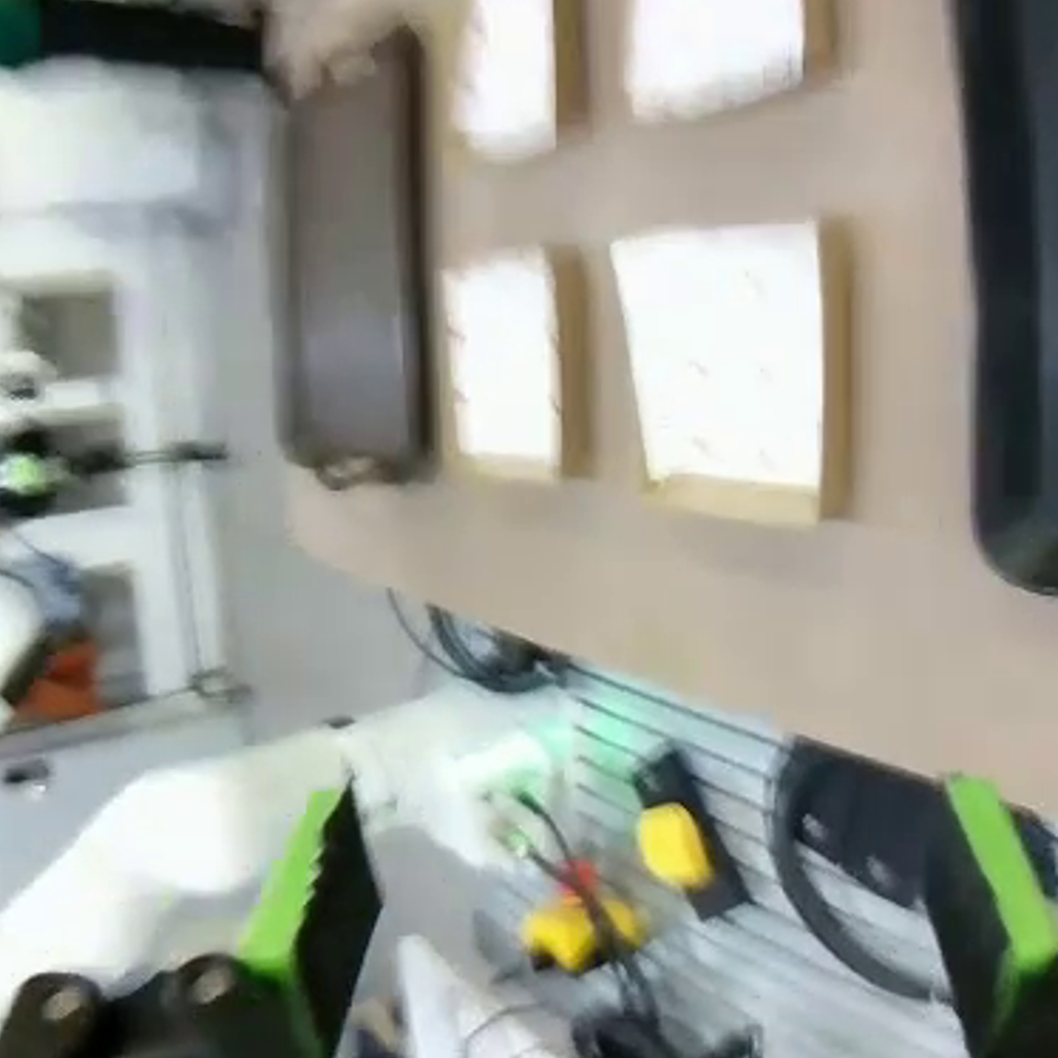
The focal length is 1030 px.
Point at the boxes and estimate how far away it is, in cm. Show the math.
Pixel: (724, 355)
Opposite edges: (731, 228), (731, 514)
Span in pixels = 514 - 228 = 286 px
Real span ≈ 14.2 cm
Depth = focal length · real span / span in pixels = 1030 · 14.2 / 286 = 51.1 cm
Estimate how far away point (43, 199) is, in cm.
341.7
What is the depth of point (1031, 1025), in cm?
8.3
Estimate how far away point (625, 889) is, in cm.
91.0
